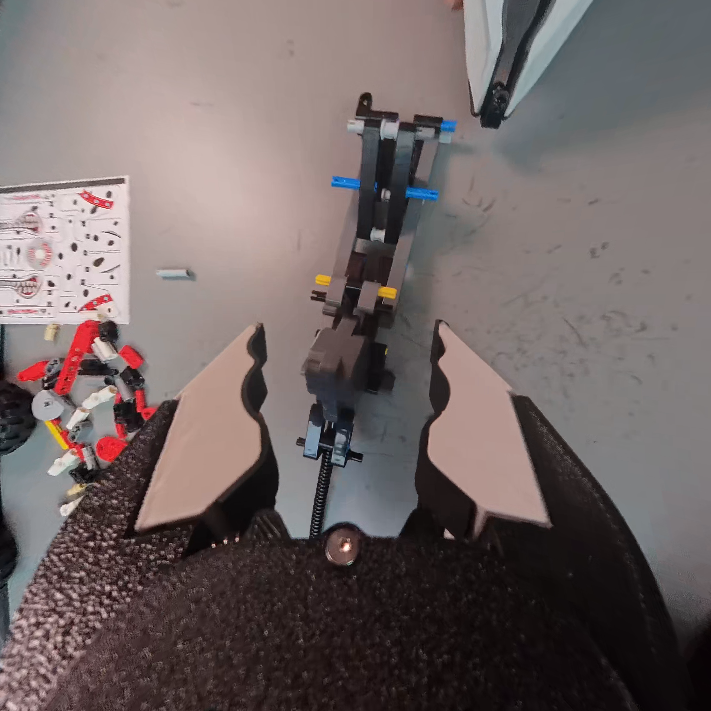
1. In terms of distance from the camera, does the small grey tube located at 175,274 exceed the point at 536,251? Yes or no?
yes
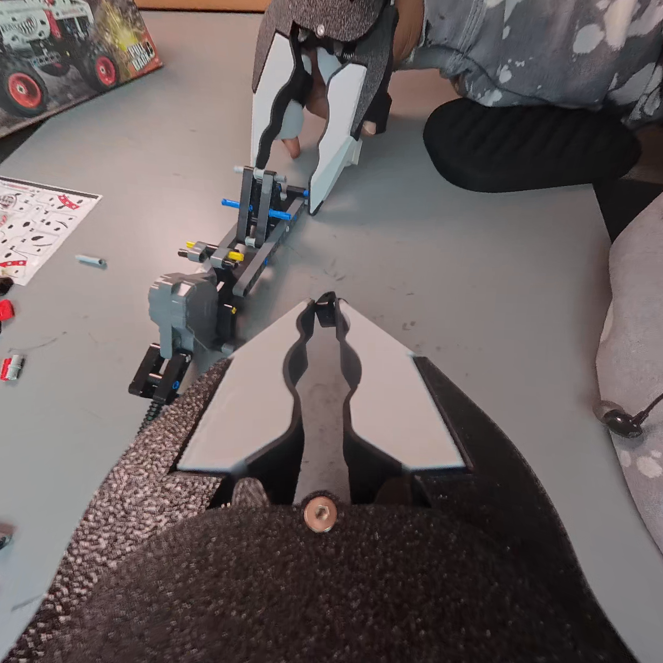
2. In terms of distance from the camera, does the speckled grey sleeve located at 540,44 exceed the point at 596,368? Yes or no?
yes
